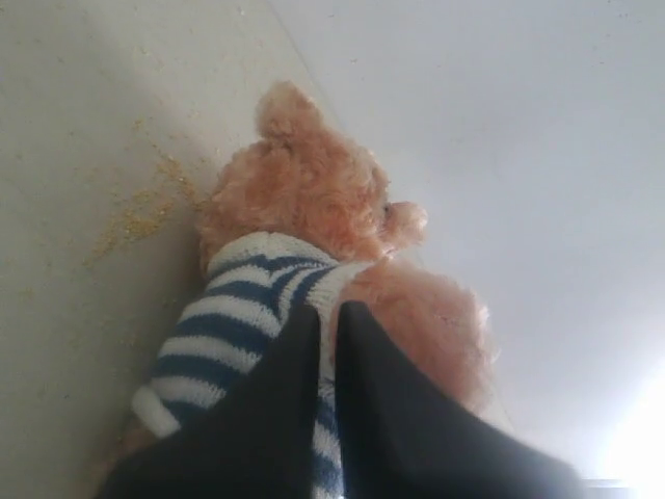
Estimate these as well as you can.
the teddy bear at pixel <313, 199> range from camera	23.4cm
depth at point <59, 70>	23.1cm
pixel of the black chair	no black chair in view
